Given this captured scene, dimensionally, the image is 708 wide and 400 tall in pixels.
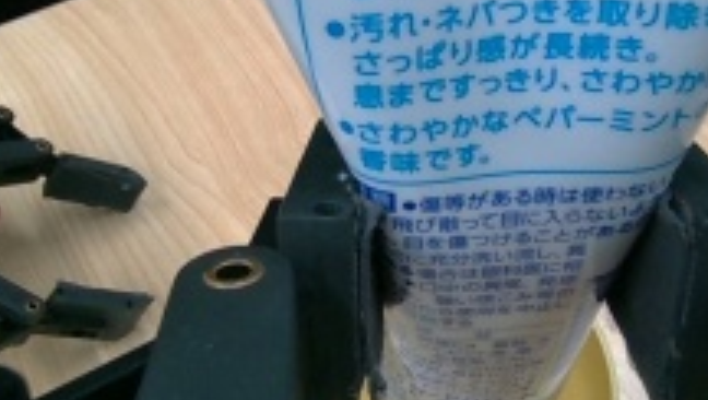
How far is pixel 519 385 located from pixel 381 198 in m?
0.05

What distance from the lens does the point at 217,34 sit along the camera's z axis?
43.8 cm

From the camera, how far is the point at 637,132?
0.219ft

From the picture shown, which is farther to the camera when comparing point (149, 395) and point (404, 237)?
point (404, 237)

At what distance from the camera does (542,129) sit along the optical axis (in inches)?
2.67

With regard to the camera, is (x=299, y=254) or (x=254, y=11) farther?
(x=254, y=11)

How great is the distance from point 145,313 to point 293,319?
27.7cm

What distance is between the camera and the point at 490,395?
0.11m

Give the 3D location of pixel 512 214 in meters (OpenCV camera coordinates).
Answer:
(0.017, 0.002, 0.077)

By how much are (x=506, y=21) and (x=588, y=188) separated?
0.02 m

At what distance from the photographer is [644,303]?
0.09 metres

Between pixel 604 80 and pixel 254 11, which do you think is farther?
pixel 254 11

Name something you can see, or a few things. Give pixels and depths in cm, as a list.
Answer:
- white toothpaste tube (529, 21): 5.9 cm

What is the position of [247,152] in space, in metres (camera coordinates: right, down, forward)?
(-0.054, -0.025, 0.376)

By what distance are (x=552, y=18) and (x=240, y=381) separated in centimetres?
3.9

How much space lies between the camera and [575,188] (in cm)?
7.3

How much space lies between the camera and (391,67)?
0.208 ft

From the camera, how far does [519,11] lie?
0.06 metres
